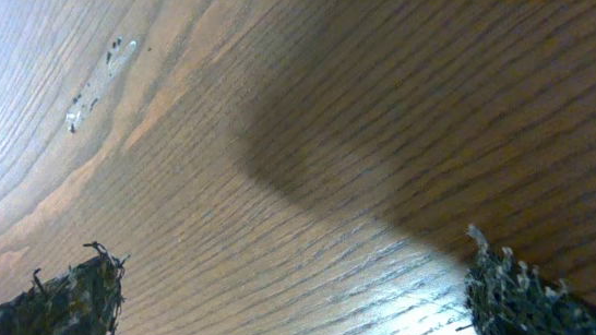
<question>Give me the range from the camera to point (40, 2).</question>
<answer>about 22.2 cm</answer>
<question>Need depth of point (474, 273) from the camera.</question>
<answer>about 9.6 cm</answer>
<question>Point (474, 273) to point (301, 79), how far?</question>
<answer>about 8.0 cm</answer>
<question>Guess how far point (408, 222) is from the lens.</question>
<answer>about 10.9 cm</answer>
